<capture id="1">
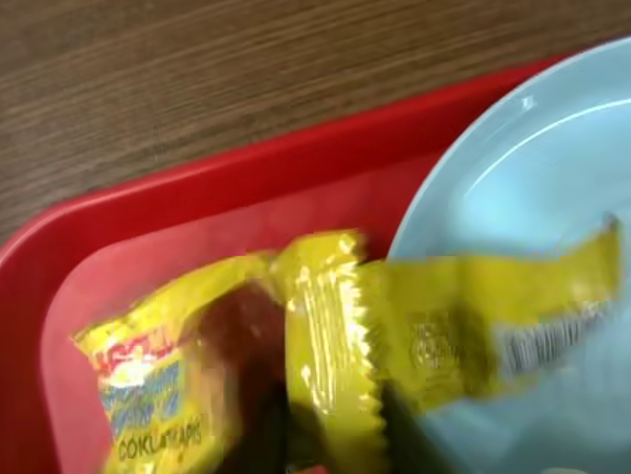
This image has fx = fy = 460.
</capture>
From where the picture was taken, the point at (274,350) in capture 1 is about 9 cm away.
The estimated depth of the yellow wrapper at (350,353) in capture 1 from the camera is 7 cm.
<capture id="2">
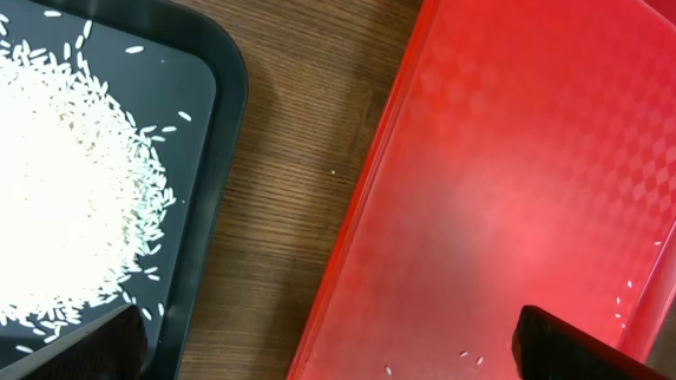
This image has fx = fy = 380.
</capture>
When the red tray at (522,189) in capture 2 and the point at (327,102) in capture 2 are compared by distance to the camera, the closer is the point at (327,102) in capture 2.
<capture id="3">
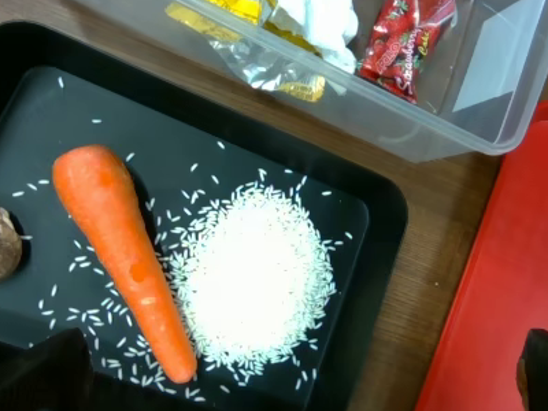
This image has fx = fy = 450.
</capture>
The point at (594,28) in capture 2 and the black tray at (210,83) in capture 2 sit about 24 cm from each other.
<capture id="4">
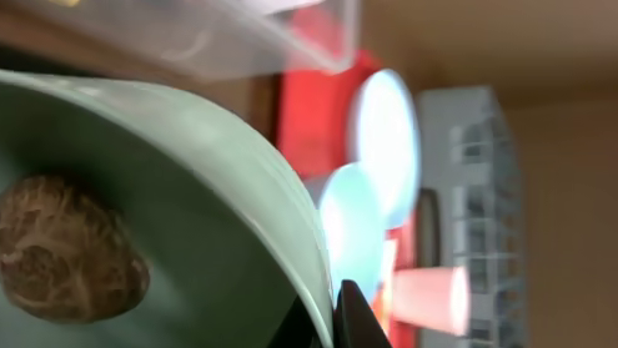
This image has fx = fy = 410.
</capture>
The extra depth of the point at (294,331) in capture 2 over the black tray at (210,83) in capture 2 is 5 cm.
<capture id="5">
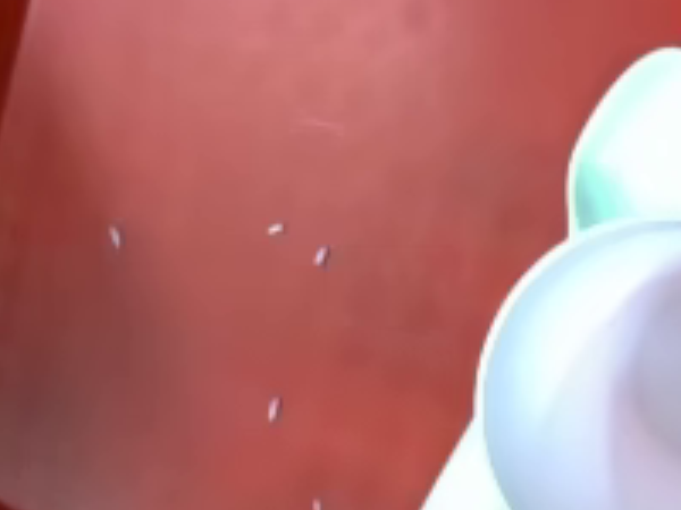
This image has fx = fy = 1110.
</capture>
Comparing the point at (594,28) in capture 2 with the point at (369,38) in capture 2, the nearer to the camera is the point at (369,38) in capture 2.
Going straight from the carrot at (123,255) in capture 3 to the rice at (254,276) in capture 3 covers 8 cm.
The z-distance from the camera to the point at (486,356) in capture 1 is 11 cm.
